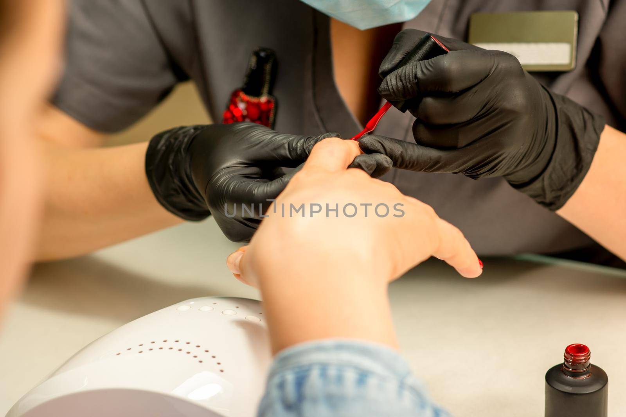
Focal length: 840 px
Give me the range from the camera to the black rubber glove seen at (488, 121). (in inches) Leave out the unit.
22.5

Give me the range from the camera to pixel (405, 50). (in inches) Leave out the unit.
22.5

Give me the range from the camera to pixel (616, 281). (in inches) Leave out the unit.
27.8

